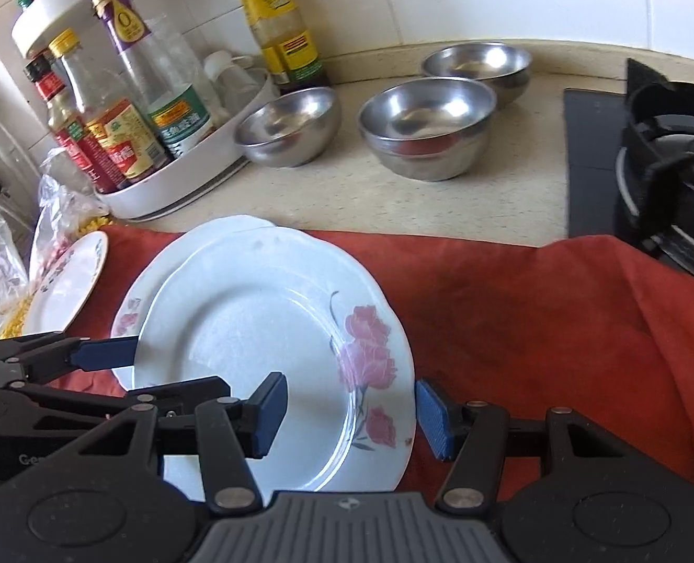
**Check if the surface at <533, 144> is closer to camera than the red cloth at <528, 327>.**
no

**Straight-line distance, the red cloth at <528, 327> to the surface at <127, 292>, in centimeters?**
approx. 35.2 centimetres

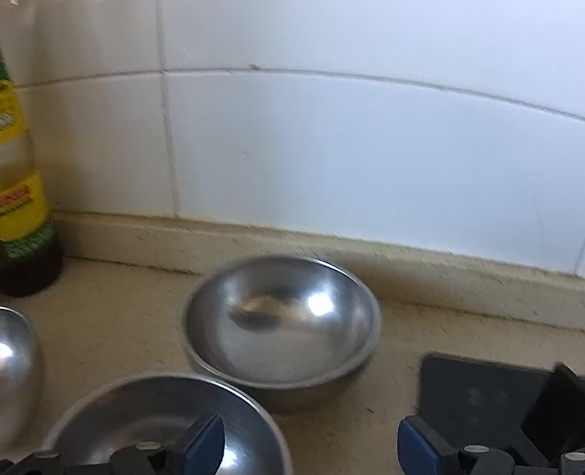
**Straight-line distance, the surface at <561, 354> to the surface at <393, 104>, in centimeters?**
approx. 21.7 centimetres

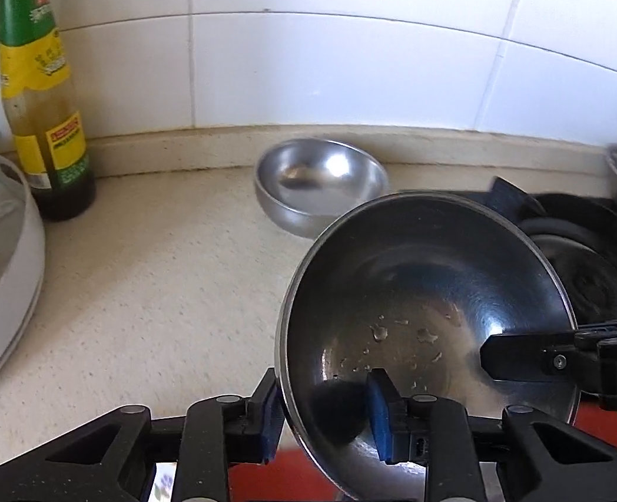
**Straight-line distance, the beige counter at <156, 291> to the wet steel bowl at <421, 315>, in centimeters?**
approx. 23.9 centimetres

